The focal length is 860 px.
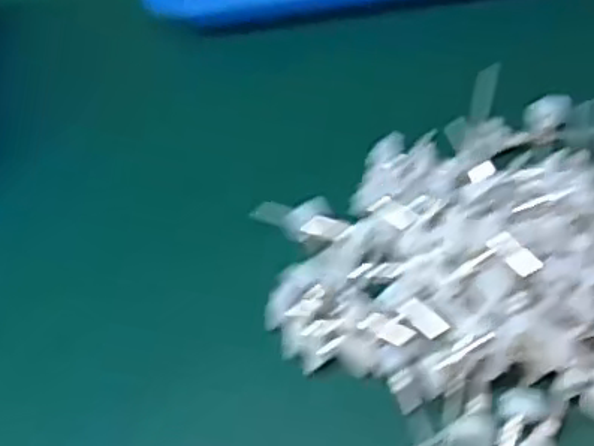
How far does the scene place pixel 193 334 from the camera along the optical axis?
0.727 m

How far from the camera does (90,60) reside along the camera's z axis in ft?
2.310

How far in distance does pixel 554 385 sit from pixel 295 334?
0.130m

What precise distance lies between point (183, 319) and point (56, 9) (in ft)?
0.870

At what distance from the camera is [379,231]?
1.483 feet

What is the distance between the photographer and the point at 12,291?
0.651 metres

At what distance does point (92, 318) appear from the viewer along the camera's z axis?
0.687 meters

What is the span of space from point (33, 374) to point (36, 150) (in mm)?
170

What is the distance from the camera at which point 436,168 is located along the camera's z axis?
0.474 m

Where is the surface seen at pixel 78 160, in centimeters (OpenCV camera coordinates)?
(-17.1, -4.9, 70.0)

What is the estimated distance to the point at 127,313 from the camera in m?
0.704

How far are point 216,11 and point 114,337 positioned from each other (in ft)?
0.875

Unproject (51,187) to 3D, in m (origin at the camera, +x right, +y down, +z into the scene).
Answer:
(-0.188, -0.027, 0.685)

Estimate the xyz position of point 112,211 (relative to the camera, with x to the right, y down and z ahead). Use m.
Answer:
(-0.147, -0.009, 0.713)

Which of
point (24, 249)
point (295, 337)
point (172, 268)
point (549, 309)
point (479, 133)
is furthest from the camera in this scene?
point (172, 268)

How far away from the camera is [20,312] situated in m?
0.653

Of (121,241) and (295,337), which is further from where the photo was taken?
(121,241)

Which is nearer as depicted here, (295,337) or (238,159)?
(295,337)

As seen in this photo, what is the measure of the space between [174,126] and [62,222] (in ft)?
0.406

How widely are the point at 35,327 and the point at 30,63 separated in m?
0.200

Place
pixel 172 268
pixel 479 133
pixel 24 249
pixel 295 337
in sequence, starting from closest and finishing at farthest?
pixel 295 337
pixel 479 133
pixel 24 249
pixel 172 268

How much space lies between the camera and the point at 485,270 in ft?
1.322

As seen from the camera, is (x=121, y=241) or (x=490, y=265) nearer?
(x=490, y=265)
